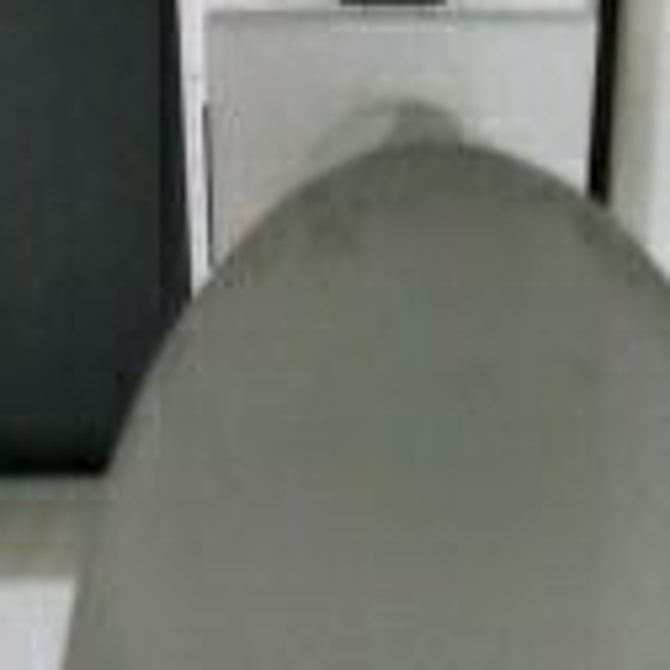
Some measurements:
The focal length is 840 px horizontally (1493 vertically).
the surface at (146, 124) camera range: 18.9 cm.
lens-to-surface at (114, 327) distance: 19.9 cm.
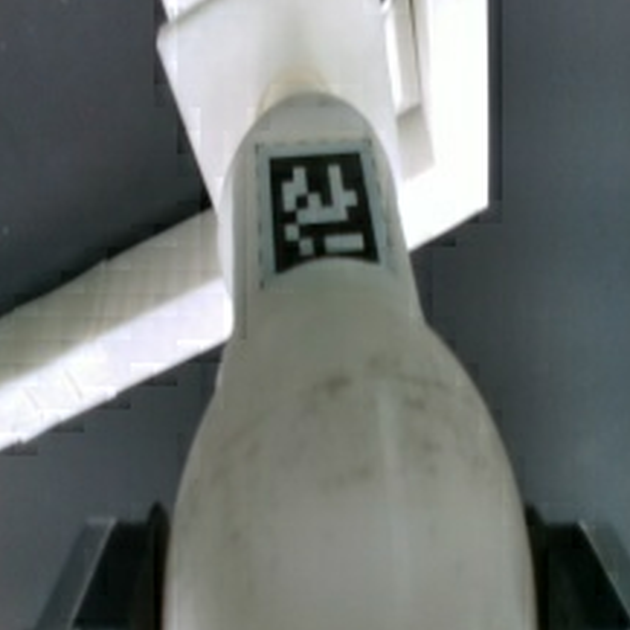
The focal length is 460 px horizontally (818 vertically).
the surface at (529, 152) camera range: 21.9 cm.
lens-to-surface at (175, 158) distance: 20.3 cm.
